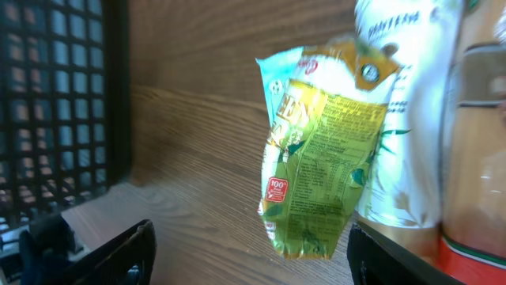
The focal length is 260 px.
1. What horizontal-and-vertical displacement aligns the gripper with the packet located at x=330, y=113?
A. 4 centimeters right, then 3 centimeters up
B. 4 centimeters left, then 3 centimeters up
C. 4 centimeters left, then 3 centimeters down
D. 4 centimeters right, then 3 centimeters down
A
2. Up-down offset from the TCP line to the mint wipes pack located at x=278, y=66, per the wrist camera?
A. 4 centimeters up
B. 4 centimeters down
A
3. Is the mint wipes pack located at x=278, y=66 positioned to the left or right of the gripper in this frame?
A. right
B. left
A
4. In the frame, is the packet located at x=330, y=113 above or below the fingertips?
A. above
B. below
A
